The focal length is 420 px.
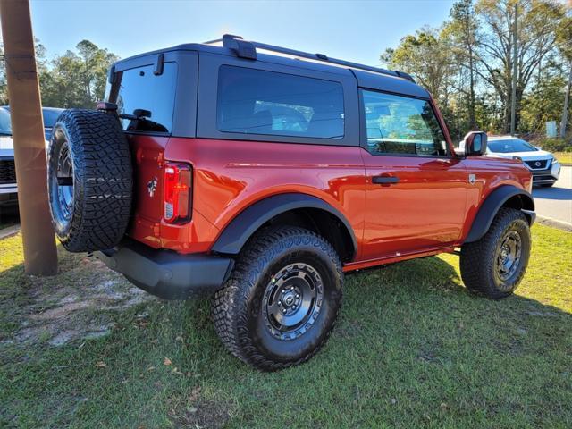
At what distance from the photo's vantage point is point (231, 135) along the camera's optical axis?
250cm

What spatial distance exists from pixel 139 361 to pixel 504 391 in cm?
236

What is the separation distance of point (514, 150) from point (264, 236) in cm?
1279

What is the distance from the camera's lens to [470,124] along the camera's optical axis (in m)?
45.9

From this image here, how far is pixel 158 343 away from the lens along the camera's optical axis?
3.04 meters

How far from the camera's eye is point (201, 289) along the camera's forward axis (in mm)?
2385

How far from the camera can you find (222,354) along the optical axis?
292cm

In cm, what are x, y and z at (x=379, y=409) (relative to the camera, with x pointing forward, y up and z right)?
(241, -113, 54)

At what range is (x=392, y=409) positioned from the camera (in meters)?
2.41

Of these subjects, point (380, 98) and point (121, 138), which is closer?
point (121, 138)

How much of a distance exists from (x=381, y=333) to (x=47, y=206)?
3.47 m

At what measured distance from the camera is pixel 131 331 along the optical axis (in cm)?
319

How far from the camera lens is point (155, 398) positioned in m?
2.44

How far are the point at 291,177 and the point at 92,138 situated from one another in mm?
1205

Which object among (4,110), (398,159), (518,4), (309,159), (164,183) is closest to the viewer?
(164,183)

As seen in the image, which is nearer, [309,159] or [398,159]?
[309,159]

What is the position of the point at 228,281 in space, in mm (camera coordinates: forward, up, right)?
(2570, -415, -355)

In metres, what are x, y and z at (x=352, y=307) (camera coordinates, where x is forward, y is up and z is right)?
(3.74, -0.84, 0.60)

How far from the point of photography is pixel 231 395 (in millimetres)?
2490

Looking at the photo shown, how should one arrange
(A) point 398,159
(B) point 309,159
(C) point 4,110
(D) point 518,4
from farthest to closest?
(D) point 518,4, (C) point 4,110, (A) point 398,159, (B) point 309,159

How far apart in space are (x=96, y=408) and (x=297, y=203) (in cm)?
165

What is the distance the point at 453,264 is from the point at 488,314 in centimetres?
158

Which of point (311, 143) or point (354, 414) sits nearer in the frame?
point (354, 414)
